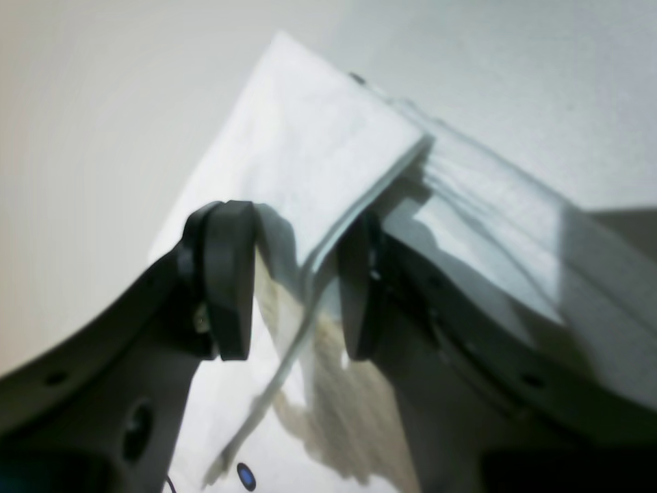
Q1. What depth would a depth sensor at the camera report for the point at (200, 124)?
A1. 0.174 m

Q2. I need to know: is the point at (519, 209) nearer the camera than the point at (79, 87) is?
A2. Yes

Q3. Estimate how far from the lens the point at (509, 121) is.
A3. 0.103 m

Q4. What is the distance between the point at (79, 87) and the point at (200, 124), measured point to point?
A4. 0.132 m

